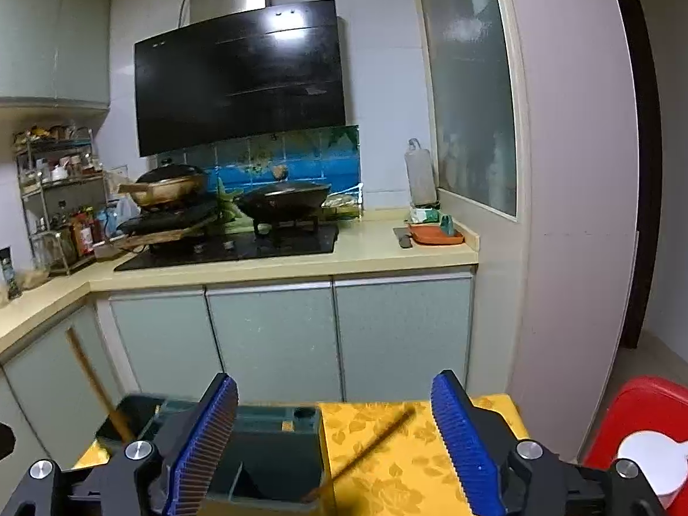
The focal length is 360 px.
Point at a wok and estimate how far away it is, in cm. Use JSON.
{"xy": [277, 202], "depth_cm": 101.9}
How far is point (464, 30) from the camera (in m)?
0.74
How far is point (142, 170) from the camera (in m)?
1.39
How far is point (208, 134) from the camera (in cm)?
121.7
